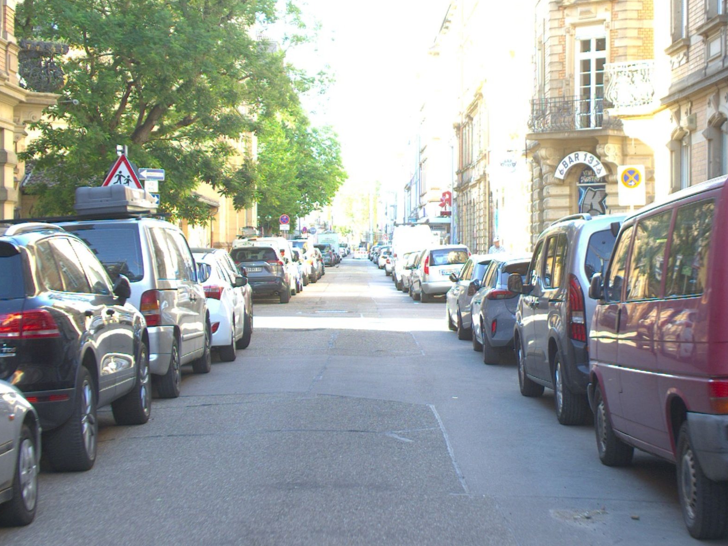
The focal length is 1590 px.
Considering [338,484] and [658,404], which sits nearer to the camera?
[658,404]

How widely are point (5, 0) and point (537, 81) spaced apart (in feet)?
101

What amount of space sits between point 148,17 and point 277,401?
85.7 ft

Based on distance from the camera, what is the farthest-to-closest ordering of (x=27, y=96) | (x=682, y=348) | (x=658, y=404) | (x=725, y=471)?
(x=27, y=96) → (x=658, y=404) → (x=682, y=348) → (x=725, y=471)

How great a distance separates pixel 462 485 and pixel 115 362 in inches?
117

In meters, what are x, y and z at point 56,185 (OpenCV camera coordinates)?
(-9.01, -2.55, 46.83)

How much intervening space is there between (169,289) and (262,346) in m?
8.19

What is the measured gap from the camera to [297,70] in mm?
49249

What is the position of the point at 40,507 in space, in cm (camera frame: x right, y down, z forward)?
(-179, 129, 883)

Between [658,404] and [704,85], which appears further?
[704,85]

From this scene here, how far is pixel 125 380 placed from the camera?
1221 centimetres

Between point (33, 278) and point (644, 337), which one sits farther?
point (33, 278)

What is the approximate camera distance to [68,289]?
11.0 m

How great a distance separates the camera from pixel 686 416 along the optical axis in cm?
890

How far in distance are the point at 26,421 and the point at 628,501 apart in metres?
3.73

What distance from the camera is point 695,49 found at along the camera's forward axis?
90.3 ft

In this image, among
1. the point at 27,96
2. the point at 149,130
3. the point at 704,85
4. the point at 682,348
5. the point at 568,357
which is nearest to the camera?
the point at 682,348

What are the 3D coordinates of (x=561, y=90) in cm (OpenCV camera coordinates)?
(576, -530, 4646)

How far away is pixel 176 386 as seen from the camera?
16.2 meters

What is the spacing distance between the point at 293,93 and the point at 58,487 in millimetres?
38197

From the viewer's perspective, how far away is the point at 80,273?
11.4m

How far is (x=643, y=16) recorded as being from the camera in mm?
43402

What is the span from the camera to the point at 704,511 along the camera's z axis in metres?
8.57
